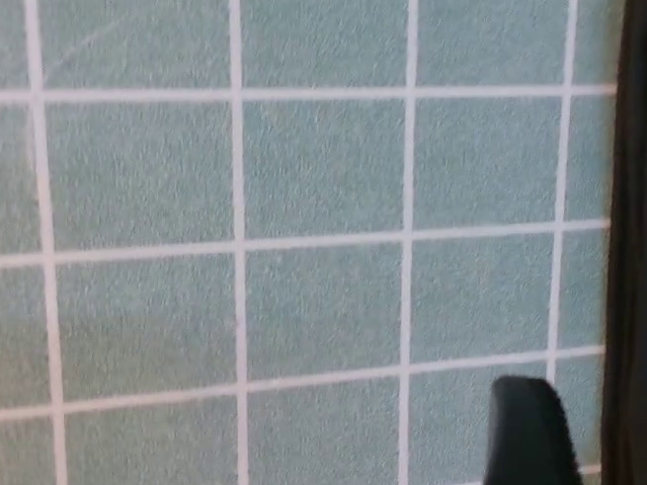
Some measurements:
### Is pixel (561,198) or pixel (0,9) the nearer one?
Pixel (0,9) sits closer.

